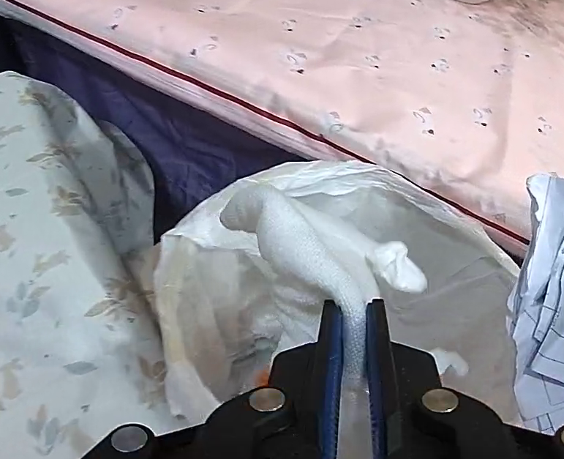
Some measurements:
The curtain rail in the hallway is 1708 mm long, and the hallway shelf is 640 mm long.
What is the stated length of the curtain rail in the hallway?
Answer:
The curtain rail in the hallway is 1708 mm long.
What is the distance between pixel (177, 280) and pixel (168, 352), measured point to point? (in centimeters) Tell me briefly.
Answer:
4.7 centimetres or so.
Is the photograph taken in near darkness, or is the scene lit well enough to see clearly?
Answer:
Lit well enough to see clearly.
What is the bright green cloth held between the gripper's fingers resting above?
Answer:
The cloth is white, not green; it is above a plastic bag.
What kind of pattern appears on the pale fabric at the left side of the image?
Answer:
A leaf pattern.
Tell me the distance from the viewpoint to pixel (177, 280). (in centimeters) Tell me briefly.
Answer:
Around 25.7 centimetres.
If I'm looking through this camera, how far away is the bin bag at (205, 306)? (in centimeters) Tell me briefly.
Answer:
Estimated at 25.9 centimetres.
